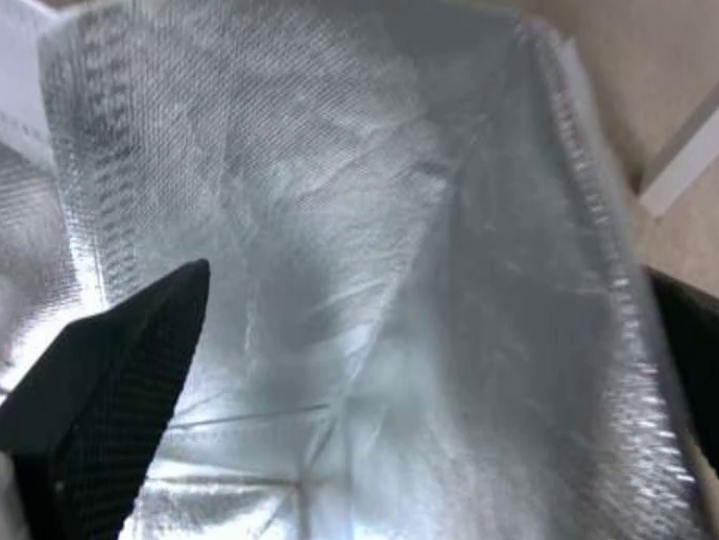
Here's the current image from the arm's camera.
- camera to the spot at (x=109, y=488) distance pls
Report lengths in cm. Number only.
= 7.9
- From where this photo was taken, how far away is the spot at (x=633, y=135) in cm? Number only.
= 64.2
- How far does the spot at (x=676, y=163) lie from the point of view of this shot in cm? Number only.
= 53.5
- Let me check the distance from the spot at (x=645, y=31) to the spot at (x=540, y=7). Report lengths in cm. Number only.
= 20.7
